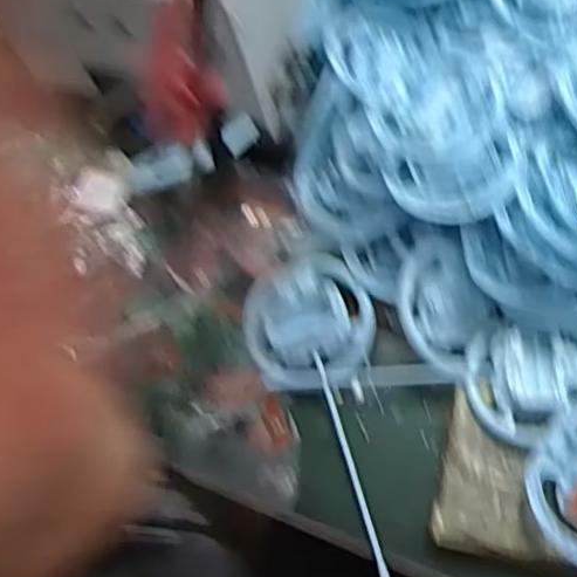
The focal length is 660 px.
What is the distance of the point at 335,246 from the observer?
54.1 cm

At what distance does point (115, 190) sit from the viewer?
53.8cm

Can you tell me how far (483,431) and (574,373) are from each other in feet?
0.256

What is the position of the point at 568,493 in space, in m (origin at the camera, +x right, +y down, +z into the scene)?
(0.186, 0.137, 0.421)

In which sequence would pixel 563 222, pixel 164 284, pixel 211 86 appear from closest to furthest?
pixel 211 86, pixel 563 222, pixel 164 284

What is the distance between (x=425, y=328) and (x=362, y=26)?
0.272 meters

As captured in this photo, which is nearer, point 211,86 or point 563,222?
point 211,86

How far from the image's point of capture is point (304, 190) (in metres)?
0.569

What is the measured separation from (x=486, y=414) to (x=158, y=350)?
0.251 m

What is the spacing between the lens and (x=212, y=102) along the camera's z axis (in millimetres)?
382

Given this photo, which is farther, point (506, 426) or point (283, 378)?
point (283, 378)

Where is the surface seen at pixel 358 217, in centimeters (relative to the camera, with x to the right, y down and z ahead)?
(6.0, -6.0, 55.0)

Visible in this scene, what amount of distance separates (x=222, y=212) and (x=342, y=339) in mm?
150

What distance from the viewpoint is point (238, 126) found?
1.708 ft

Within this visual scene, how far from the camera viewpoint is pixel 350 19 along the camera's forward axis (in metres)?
0.595

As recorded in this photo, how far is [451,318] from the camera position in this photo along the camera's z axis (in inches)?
19.99

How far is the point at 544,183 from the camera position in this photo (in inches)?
17.97

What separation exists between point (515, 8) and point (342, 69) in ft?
0.495

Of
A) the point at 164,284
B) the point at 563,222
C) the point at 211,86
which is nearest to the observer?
the point at 211,86

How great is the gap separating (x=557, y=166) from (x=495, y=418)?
19.2 centimetres

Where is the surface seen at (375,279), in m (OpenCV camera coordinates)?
(0.073, -0.008, 0.545)

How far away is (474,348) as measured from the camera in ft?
1.619
